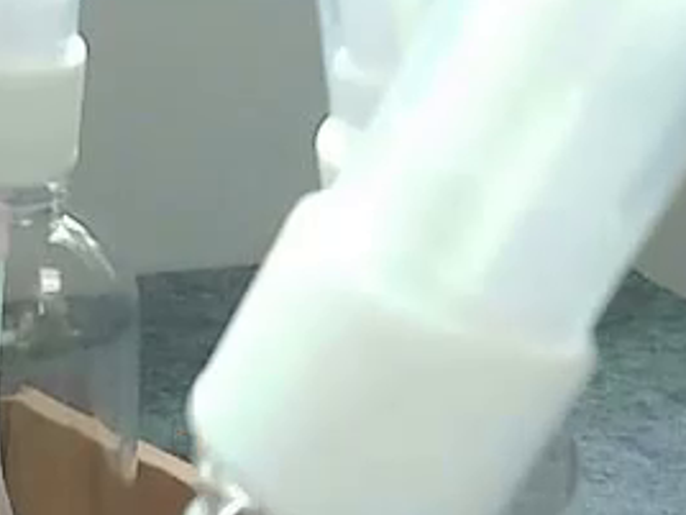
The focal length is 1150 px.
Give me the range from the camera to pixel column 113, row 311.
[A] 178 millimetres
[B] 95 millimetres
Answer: [A]
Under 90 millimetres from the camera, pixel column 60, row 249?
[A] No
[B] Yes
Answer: [A]
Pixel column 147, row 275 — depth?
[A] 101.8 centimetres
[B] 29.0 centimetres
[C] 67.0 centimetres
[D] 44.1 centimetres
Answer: [D]
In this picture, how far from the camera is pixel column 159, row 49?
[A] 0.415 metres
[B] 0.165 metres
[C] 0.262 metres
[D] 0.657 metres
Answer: [A]
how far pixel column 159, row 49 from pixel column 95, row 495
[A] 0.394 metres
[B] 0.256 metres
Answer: [B]
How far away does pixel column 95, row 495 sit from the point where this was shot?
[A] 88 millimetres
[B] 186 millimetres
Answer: [B]
